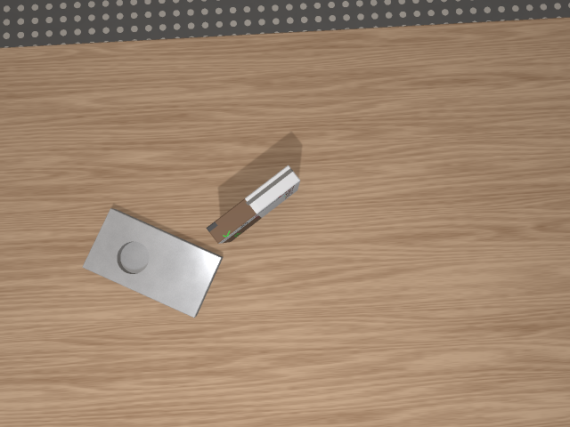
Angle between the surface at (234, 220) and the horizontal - 0 deg
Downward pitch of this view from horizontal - 86 deg
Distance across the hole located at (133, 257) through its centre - 29 mm
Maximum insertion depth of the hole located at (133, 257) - 6 mm
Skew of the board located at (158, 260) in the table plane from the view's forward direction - 66 deg
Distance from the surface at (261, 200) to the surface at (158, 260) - 118 mm
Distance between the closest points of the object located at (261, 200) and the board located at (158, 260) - 15 mm
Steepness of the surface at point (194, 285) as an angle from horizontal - 0 deg
